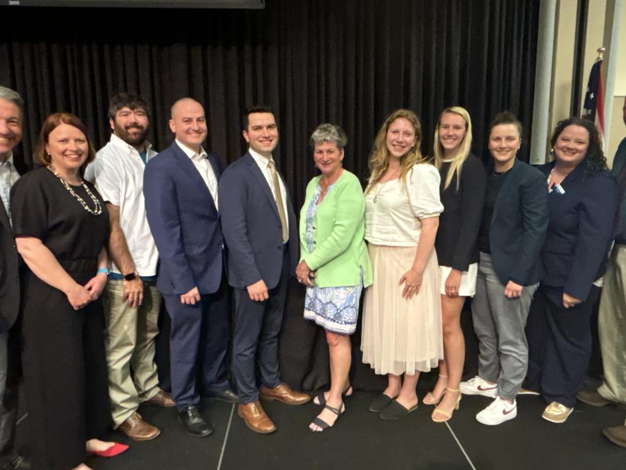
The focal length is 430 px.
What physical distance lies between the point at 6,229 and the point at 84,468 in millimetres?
1082

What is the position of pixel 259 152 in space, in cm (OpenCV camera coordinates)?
(-26, -41, 215)

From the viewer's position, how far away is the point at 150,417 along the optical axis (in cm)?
240

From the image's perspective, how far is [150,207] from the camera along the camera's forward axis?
2.01 m

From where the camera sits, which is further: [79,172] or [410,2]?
[410,2]

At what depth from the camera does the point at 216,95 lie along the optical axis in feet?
9.49

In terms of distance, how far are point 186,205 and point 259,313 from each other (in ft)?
2.16

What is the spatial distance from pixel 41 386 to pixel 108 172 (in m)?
0.96

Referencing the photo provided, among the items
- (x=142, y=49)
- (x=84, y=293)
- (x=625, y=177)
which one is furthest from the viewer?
(x=142, y=49)

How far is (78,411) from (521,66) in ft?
11.4

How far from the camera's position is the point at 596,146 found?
6.73 ft

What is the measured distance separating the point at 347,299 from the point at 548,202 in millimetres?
1106

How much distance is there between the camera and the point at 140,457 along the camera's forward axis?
2071 millimetres

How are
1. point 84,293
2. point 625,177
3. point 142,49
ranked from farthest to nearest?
point 142,49
point 625,177
point 84,293

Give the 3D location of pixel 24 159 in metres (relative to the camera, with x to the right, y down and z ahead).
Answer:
(-1.93, -0.51, 2.94)

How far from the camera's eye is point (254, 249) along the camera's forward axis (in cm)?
213

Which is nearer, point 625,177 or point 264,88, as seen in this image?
point 625,177

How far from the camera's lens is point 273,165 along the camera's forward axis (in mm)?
2218

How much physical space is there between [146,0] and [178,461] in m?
2.50

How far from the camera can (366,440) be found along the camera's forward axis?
2.14 metres

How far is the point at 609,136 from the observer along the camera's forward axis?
365cm

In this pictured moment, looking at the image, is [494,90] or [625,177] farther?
[494,90]

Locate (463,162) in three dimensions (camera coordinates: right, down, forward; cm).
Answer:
(76, -37, 212)
